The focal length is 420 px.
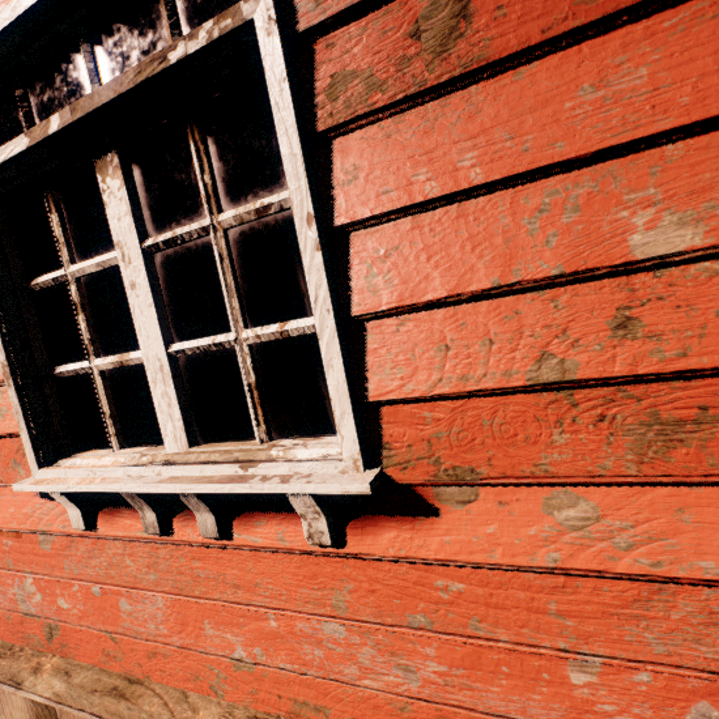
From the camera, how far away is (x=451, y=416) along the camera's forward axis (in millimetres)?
982

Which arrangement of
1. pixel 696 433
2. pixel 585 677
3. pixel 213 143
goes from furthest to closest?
pixel 213 143
pixel 585 677
pixel 696 433

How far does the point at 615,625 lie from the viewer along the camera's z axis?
0.92 m

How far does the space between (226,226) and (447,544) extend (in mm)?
1035

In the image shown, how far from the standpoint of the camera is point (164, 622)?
60.1 inches

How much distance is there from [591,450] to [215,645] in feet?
4.53

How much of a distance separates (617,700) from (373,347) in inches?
38.4

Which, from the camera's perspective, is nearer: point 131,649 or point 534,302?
point 534,302

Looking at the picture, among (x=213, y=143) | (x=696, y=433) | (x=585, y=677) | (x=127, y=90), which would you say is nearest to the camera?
(x=696, y=433)

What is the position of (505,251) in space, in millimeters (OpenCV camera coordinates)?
(301, -223, 868)

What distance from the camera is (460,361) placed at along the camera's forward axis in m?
0.94

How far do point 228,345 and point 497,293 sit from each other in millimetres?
786

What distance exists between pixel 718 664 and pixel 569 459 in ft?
1.62

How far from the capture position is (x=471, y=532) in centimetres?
101

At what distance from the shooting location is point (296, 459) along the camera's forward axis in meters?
1.14

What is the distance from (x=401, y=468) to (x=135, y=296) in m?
1.00

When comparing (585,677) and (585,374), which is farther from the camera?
(585,677)

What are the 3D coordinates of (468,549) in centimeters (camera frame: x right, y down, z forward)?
(26, 46, 101)

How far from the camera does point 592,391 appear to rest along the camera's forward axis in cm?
86

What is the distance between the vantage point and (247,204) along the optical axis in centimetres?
115

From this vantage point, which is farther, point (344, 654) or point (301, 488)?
point (344, 654)

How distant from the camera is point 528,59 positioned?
2.63ft

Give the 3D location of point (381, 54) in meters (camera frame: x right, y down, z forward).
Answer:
(0.05, -0.65, 0.90)
